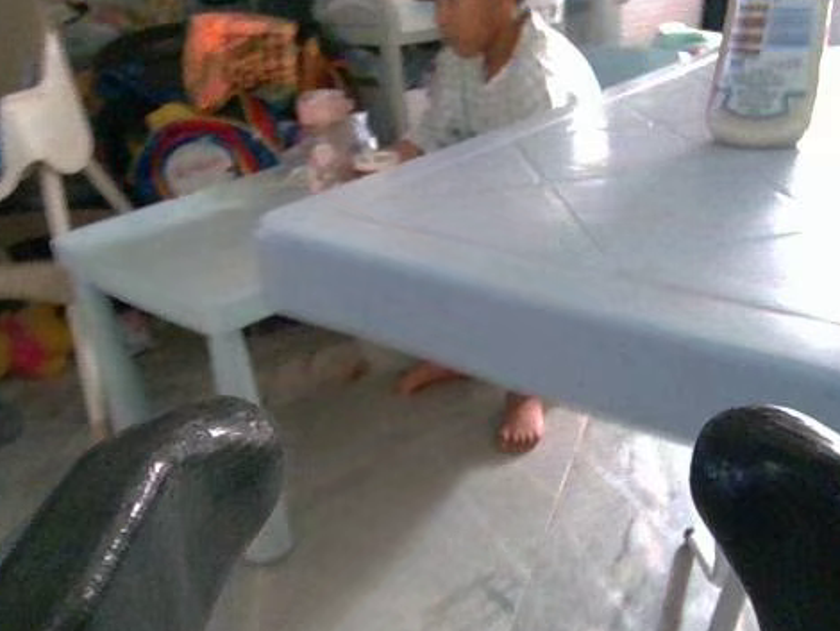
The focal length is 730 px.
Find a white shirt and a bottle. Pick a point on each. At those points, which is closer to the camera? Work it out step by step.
White shirt: at (547, 74), depth: about 127.7 cm
Bottle: at (765, 77), depth: about 41.3 cm
Depths: 41.3 < 127.7
Closer to the camera: bottle
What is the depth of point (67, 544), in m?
0.063
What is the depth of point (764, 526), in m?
0.087
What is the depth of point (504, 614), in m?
1.077
